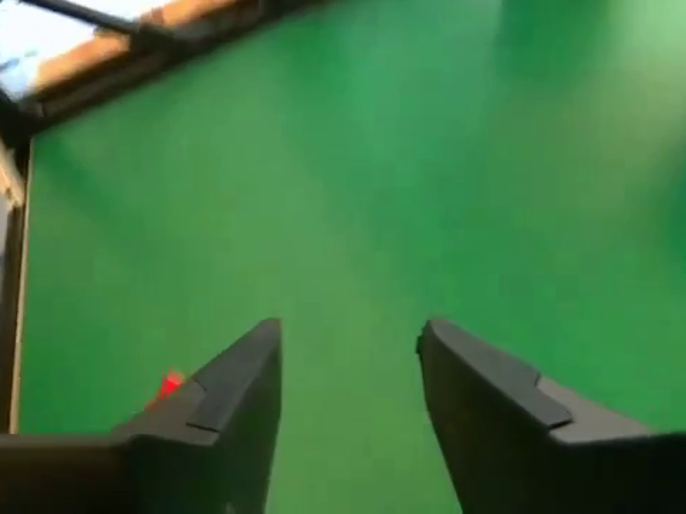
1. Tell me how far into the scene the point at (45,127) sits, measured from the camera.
53.1 centimeters
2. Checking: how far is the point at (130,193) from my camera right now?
44.3 centimeters
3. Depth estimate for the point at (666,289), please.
29.5 centimeters
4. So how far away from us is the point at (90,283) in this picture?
39.3 centimeters
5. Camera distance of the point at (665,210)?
32.1 centimeters
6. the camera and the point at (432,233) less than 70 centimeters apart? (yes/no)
yes
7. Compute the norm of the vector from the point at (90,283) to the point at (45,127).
26.4 centimeters
